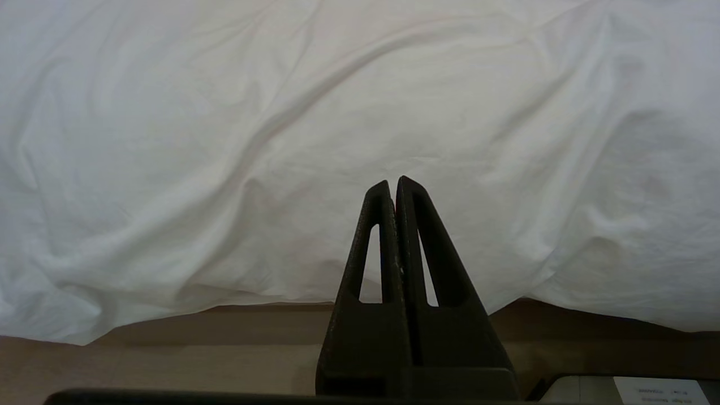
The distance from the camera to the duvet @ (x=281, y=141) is 0.294 m.
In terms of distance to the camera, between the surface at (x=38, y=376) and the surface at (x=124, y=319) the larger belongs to the surface at (x=38, y=376).
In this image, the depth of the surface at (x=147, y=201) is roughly 0.305 m.
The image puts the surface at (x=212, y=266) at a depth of 0.331 m.
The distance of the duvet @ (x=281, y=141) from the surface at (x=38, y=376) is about 0.831 m.
